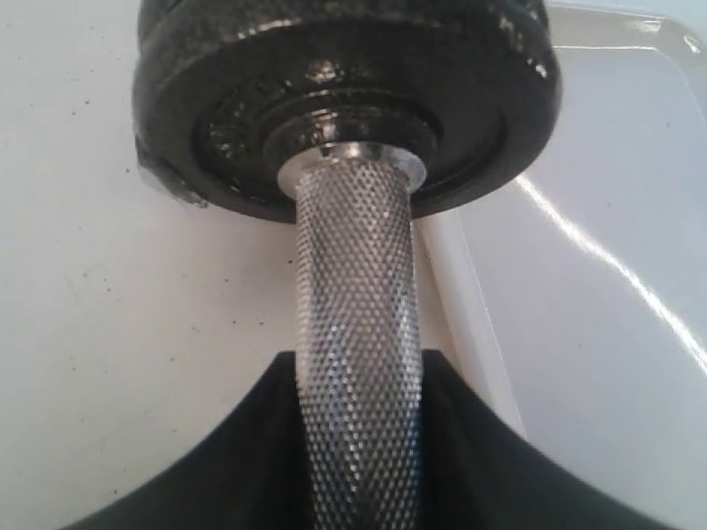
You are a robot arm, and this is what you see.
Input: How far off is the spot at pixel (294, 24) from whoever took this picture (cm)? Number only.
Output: 7.7
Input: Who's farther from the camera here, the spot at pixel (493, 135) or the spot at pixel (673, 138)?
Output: spot at pixel (673, 138)
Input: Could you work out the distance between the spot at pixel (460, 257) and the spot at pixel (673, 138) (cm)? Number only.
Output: 15.8
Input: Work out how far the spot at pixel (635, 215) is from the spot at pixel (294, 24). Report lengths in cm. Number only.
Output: 21.9
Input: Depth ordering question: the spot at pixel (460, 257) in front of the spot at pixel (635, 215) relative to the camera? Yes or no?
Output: Yes
